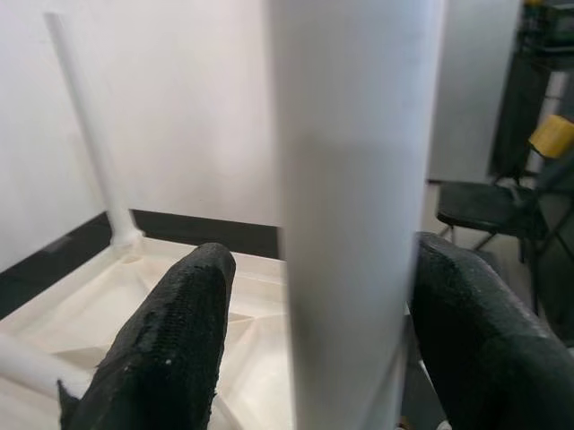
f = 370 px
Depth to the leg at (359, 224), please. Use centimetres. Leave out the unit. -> 7.1
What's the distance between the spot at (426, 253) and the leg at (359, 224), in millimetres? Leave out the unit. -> 20
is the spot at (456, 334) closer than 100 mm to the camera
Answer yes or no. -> Yes
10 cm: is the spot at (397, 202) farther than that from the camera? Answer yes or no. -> No
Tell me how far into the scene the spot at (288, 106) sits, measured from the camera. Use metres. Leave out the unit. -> 0.068
